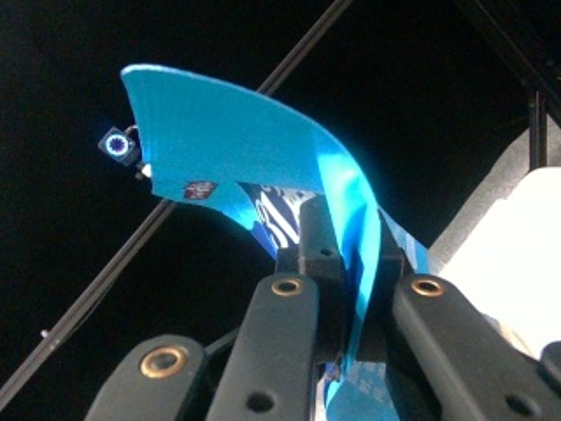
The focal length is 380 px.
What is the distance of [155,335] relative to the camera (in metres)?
1.141

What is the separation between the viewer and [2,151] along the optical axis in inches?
40.10

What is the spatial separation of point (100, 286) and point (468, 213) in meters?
1.286

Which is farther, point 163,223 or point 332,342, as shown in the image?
point 163,223

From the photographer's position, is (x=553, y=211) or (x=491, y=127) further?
(x=491, y=127)

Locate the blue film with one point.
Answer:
[347, 202]

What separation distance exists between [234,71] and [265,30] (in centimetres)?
15.7

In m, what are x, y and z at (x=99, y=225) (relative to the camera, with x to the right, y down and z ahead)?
(-0.509, 0.042, 1.093)

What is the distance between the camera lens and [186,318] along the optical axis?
3.796 feet

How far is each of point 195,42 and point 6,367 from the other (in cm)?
104.9

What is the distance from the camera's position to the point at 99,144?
105.7 cm

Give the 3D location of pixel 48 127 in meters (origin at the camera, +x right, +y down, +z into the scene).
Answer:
(-0.616, -0.222, 1.035)

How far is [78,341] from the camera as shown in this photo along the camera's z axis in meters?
1.090

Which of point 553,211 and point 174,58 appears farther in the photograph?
point 174,58

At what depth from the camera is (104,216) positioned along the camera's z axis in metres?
1.094

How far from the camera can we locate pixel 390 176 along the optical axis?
133.4cm

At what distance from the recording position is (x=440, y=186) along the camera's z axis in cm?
139.1

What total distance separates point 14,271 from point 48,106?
45.3 cm
